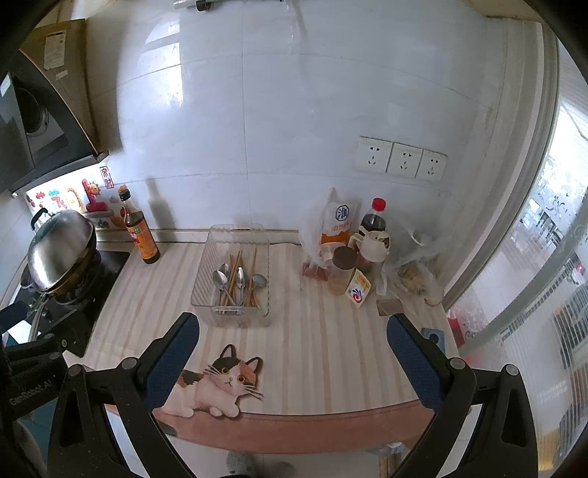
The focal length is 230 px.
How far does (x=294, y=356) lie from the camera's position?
443 mm

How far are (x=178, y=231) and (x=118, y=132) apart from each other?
365 mm

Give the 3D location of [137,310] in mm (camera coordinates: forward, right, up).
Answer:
(484, -411, -160)

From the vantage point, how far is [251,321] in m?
0.46

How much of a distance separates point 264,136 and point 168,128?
23.6 cm

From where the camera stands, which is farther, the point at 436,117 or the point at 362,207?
the point at 362,207

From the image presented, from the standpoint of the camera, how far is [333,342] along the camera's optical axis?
1.539 ft

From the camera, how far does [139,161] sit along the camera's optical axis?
0.48 metres

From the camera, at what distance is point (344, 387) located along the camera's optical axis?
39.3cm

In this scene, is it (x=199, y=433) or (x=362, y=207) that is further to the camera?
(x=362, y=207)

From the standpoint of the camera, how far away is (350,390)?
38.7 cm

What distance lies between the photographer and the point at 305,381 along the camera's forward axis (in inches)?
15.88

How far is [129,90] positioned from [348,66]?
0.51m

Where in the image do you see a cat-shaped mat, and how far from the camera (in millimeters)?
(217,382), 387 millimeters

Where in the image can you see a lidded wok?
(60, 254)

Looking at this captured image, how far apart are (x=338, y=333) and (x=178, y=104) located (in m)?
0.64

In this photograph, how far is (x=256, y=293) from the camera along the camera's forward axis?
0.55m

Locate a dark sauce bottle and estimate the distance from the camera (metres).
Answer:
(142, 231), 0.521 metres

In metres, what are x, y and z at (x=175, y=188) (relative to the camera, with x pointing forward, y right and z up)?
(0.548, -0.323, 0.167)

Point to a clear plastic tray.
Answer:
(204, 283)

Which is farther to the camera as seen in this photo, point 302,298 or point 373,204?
point 302,298
